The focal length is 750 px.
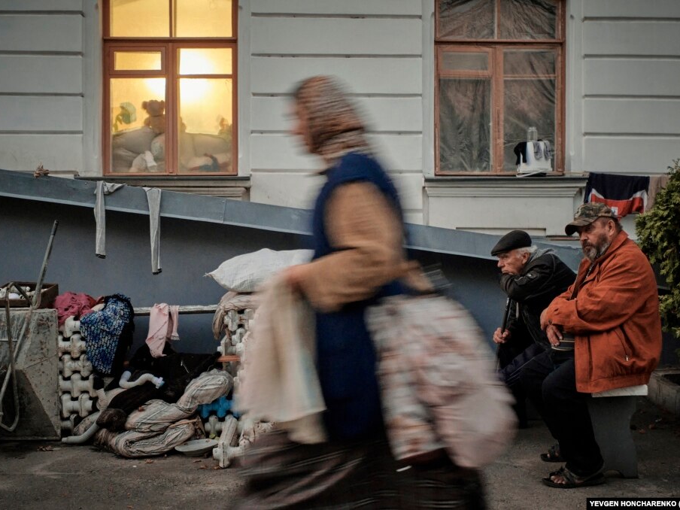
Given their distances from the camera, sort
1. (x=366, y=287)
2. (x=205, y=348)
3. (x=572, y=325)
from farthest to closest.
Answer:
(x=205, y=348) → (x=572, y=325) → (x=366, y=287)

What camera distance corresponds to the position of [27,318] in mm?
5859

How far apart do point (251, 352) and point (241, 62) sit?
6.31m

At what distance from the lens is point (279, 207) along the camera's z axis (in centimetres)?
714

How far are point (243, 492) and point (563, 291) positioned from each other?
3.65 meters

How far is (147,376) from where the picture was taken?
615cm

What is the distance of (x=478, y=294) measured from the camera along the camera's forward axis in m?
7.51

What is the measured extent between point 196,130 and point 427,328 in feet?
21.8

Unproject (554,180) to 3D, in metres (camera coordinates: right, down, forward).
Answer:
(2.32, -0.81, 8.18)

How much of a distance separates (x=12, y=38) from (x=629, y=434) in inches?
278

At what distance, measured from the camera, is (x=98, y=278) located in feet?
24.4

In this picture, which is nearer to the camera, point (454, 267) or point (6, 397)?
point (6, 397)

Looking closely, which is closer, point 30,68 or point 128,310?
point 128,310

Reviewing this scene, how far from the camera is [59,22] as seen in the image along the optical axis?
26.2 feet

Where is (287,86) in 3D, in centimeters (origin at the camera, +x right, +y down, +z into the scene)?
(-56, -181, 807)

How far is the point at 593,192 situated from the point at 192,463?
5.17 meters

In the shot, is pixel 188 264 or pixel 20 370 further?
pixel 188 264

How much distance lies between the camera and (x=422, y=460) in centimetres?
216

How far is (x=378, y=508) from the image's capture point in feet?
7.27

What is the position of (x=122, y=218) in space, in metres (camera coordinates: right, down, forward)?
(-2.14, -0.36, 7.39)

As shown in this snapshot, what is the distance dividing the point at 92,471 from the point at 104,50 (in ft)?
16.0

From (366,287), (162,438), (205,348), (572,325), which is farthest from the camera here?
(205,348)

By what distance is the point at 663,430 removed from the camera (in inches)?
248
